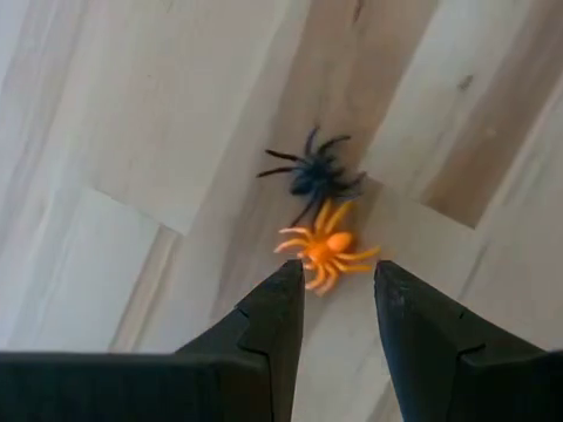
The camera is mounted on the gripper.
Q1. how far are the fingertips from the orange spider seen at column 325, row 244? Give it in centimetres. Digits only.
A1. 2.2

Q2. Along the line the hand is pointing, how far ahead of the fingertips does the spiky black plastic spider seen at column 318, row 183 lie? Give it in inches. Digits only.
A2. 1.1

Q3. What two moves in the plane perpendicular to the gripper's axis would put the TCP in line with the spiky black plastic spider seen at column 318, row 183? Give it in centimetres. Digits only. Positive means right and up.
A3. -0.7, 2.1

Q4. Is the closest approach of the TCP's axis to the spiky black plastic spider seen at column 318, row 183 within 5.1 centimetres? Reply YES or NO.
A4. YES

